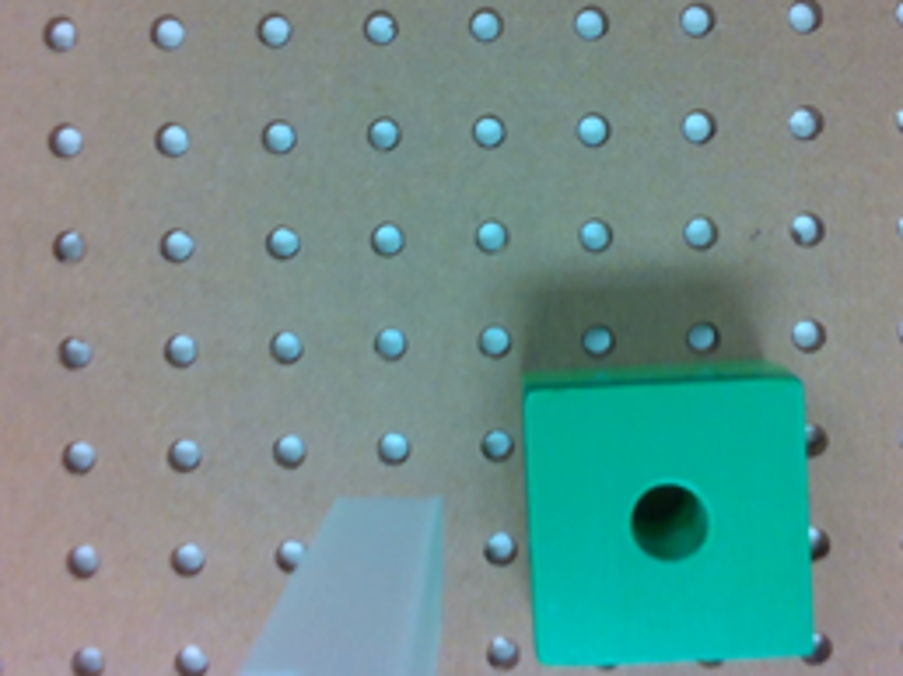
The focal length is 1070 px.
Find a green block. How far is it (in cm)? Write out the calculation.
Pixel: (670, 474)
Endpoints: (528, 521), (805, 508)
Apparent size = sqrt((805 - 528)**2 + (521 - 508)**2) = 277 px
True size ~ 5.9 cm
Distance from the camera = focal length * true size / apparent size = 1070 * 5.9 / 277 = 22.8 cm
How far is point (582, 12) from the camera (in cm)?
25.7
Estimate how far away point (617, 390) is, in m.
0.229
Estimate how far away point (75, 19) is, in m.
0.257
